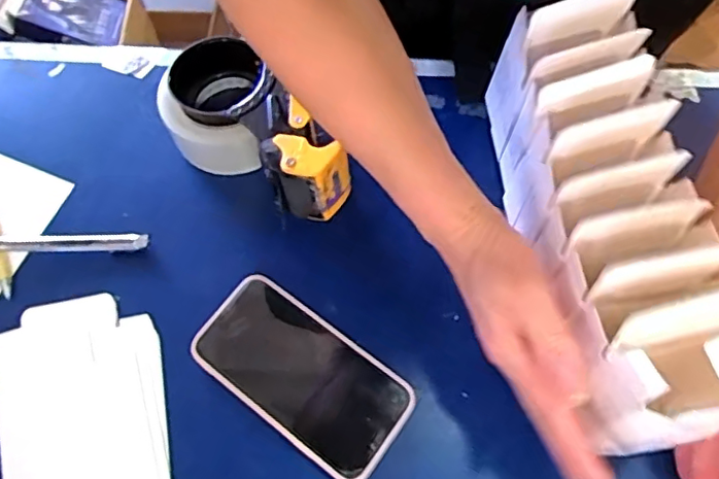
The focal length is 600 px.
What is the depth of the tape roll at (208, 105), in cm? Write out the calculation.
Edges: (215, 37), (215, 175)
Real size ≈ 11.3 cm
Size in the image = 175 - 37 = 138 px
Depth = focal length · real size / size in the image = 600 · 11.3 / 138 = 49.1 cm
